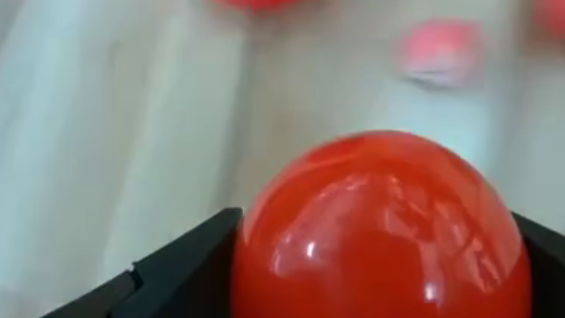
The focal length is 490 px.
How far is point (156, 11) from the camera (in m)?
0.186
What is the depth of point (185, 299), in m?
0.072
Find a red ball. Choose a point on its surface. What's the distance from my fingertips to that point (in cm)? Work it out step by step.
Where the fingertips would meet: pixel (365, 231), depth ≈ 11.0 cm
Red ball: pixel (381, 263), depth ≈ 7.1 cm
Forward = object depth − fingertip depth = 7.1 − 11.0 = -3.9 cm
Right of the fingertips ≈ -0.1 cm
Down from the fingertips ≈ -0.2 cm
Distance = √(forward² + right² + down²) = √((-3.9)² + (-0.1)² + (-0.2)²) = 3.9 cm
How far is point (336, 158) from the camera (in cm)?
8.0
